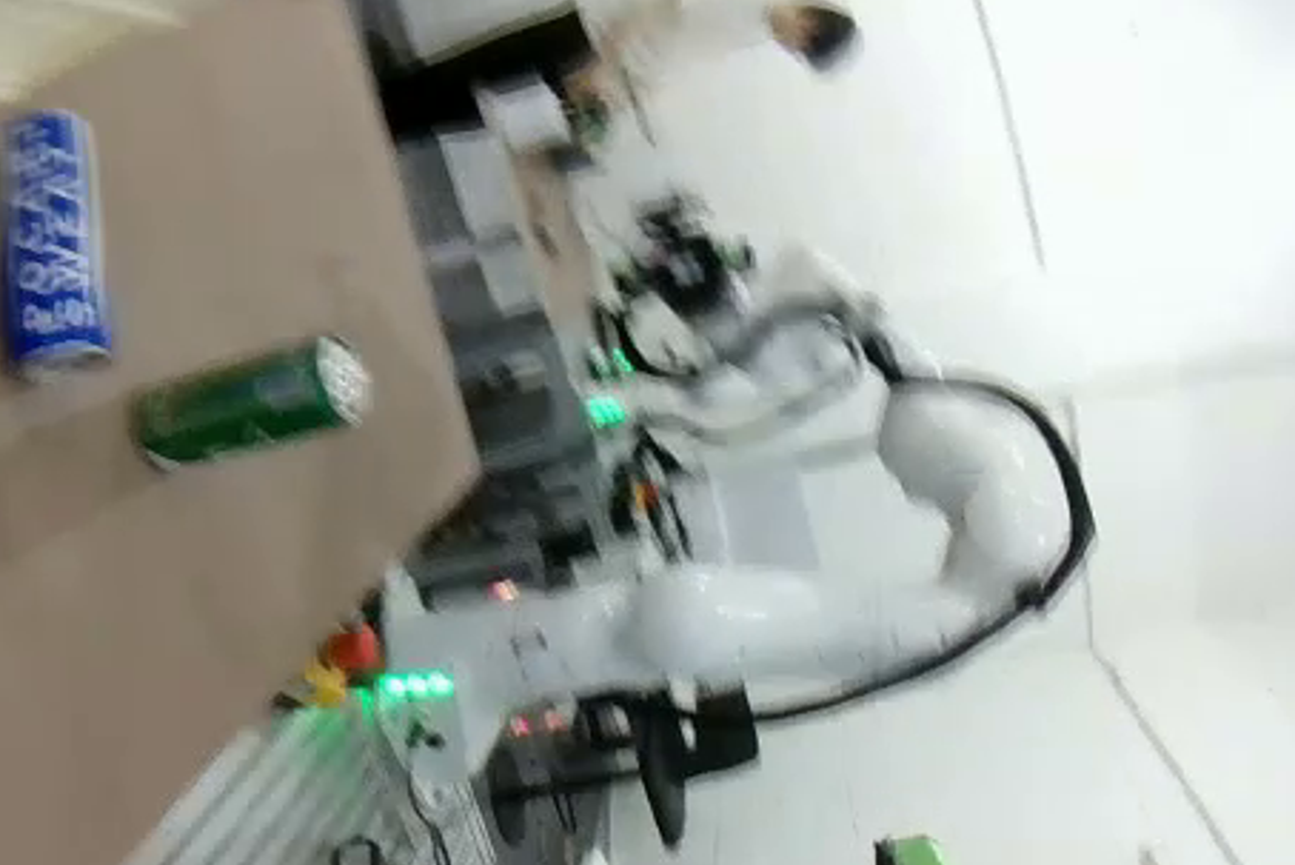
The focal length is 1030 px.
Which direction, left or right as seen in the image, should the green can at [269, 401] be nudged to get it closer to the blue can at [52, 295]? Left.
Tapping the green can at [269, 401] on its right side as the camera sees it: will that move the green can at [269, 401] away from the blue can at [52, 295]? No.
